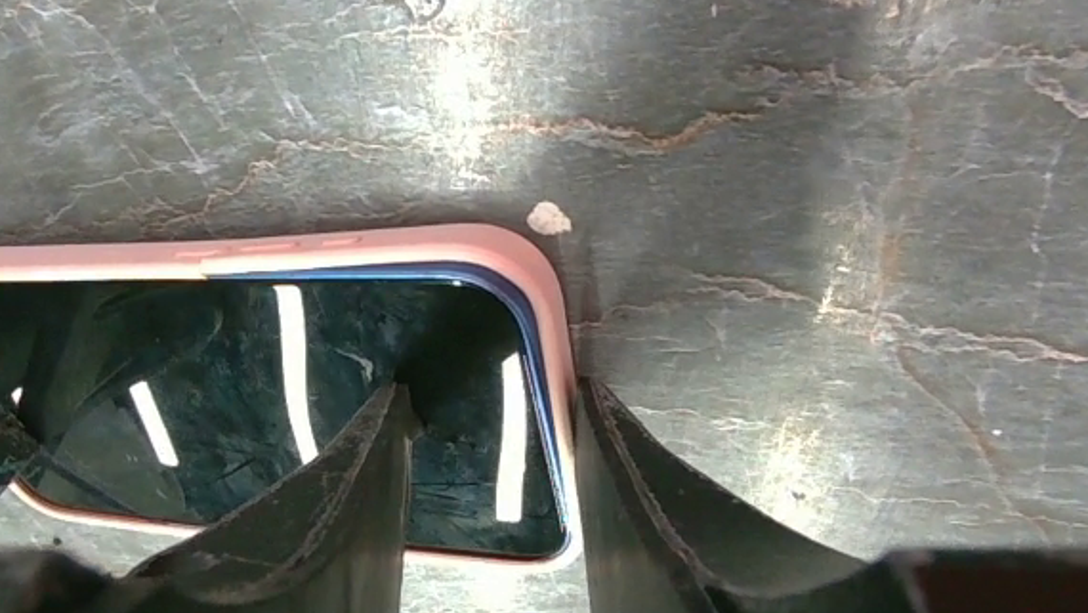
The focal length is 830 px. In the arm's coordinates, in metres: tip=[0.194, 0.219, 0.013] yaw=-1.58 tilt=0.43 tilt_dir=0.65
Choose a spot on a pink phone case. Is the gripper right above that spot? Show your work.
Pink phone case: pixel (481, 245)
Going straight down, the gripper lands at: (494, 397)
Gap right in the image ≈ -0.002 m
Gap up in the image ≈ 0.030 m
Image right, in the arm's axes = (cos(yaw), sin(yaw)) = (cos(-1.58), sin(-1.58)) = (-0.009, -1.000)
Image up, in the arm's axes = (-sin(yaw), cos(yaw)) = (1.000, -0.009)
Move = gap right · image right + gap up · image up = -0.002 · (-0.009, -1.000) + 0.030 · (1.000, -0.009) = (0.030, 0.002) m
New position = tip + move = (0.194, 0.219) + (0.030, 0.002) = (0.224, 0.221) m
Length of the move = √(0.030² + 0.002²) = 0.030 m
Lined up (within 0.02 m)? 0.030 ≥ 0.02, so no
